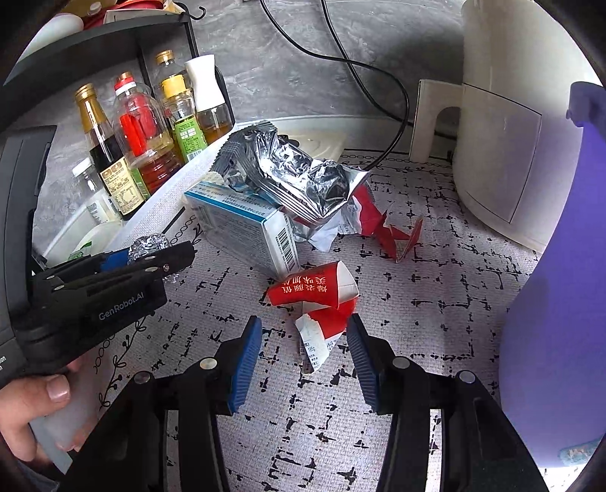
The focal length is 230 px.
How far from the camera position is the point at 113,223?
272 millimetres

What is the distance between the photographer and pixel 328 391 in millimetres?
120

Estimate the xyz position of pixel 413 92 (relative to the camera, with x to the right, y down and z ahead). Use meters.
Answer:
(0.170, -0.258, 0.259)

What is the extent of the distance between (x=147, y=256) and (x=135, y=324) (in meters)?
0.097

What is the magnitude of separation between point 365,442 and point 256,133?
0.606ft

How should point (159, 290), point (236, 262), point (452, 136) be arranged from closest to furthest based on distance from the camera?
point (159, 290) → point (236, 262) → point (452, 136)

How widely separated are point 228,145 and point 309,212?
6.5cm

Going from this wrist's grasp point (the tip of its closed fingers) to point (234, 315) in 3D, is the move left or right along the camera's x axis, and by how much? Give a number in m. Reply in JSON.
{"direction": "left", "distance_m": 0.052}

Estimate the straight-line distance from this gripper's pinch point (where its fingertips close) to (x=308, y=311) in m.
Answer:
0.027

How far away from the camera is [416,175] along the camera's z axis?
0.875ft

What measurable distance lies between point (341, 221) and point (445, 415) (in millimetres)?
144

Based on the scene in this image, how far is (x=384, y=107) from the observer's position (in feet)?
0.960

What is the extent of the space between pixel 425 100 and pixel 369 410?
0.291 m

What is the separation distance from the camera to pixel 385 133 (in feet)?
1.026

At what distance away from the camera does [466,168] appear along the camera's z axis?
18.3 cm

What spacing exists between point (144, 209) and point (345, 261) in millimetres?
250

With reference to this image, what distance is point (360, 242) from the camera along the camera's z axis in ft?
0.650

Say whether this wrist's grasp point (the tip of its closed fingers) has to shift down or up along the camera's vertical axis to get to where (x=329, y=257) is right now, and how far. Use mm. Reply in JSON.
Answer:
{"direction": "up", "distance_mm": 38}

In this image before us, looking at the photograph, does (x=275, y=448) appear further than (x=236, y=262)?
No

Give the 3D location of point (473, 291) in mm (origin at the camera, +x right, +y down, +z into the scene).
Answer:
(133, 25, 145)

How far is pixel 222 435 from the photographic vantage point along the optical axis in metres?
0.105

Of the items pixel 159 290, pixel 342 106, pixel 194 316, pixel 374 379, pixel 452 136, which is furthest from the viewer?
pixel 342 106

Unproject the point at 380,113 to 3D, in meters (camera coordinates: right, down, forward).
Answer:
(0.123, -0.232, 0.301)

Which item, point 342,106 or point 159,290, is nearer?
point 159,290

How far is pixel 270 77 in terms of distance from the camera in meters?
0.304

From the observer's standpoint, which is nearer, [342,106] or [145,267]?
[145,267]

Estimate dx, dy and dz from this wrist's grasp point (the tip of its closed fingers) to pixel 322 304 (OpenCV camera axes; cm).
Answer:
(1.2, -0.6, 2.5)
